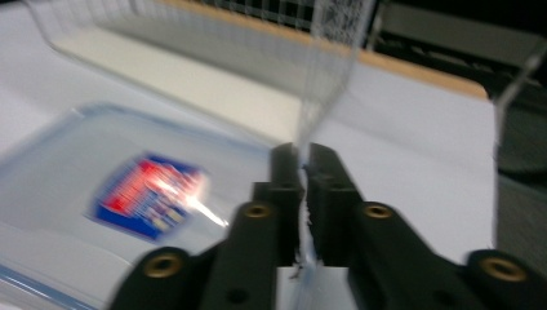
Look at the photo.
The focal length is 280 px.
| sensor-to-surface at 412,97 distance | 37.6 centimeters |
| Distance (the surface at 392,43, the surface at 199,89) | 142.8 centimeters |
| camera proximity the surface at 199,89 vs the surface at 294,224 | the surface at 294,224 |
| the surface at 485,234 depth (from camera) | 23.0 centimeters |
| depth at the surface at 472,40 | 129.3 centimeters |
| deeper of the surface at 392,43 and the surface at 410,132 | the surface at 392,43 |
